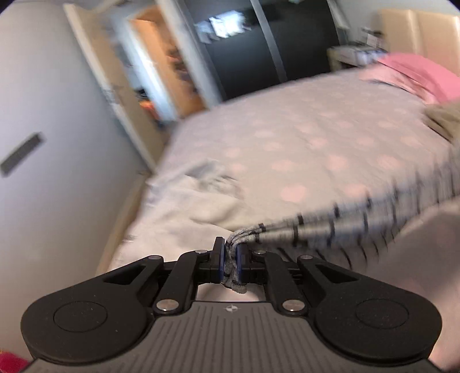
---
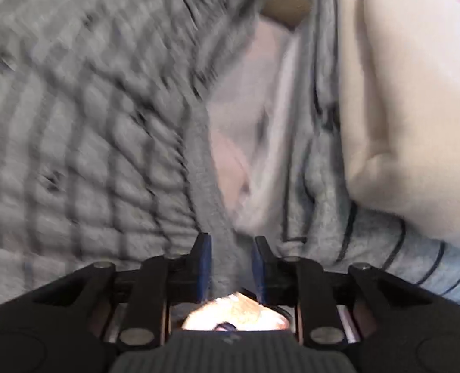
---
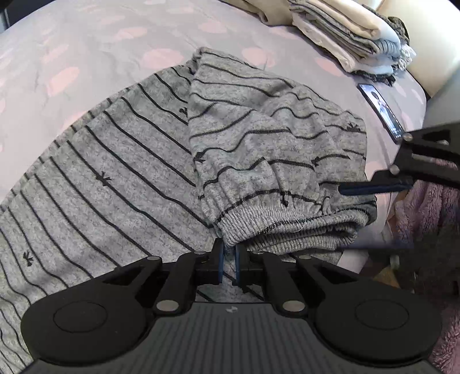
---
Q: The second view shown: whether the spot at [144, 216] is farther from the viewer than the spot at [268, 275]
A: yes
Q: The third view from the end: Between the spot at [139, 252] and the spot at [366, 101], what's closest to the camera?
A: the spot at [139, 252]
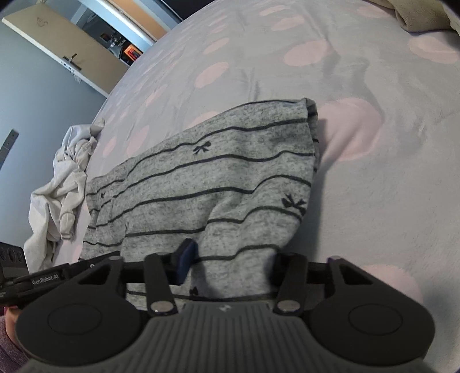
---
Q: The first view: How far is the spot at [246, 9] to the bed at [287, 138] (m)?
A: ~1.92 meters
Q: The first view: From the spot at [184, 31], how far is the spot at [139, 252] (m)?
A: ~2.26 meters
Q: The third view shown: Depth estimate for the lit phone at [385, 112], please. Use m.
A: ~0.31 meters
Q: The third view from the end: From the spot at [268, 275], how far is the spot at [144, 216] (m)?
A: ~0.12 meters
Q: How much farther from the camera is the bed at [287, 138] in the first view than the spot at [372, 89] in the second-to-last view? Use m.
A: 0.48 meters
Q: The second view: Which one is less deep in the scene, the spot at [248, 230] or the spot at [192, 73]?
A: the spot at [248, 230]
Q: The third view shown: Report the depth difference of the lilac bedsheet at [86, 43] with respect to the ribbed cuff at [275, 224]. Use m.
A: ~0.14 meters
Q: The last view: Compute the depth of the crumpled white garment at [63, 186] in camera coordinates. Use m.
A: ~0.47 meters
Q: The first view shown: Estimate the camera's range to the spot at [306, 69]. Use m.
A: ~2.05 meters
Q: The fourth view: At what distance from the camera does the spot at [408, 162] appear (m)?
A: ~0.10 meters
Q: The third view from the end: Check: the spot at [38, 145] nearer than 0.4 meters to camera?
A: yes
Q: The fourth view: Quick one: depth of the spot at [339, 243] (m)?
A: ~0.12 meters
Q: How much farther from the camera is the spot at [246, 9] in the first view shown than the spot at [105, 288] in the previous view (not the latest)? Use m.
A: 1.58 meters
